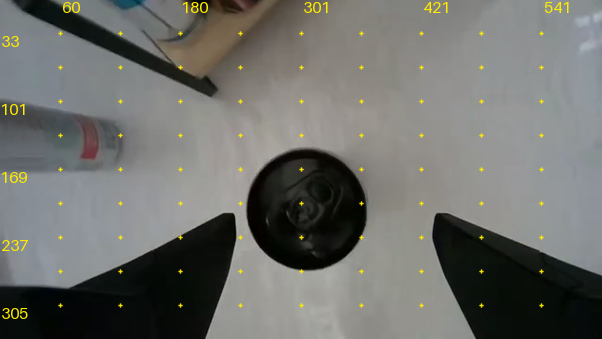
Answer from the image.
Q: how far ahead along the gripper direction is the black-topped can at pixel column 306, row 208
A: 0.020 m.
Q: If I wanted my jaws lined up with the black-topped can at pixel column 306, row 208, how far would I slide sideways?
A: Left 0.009 m.
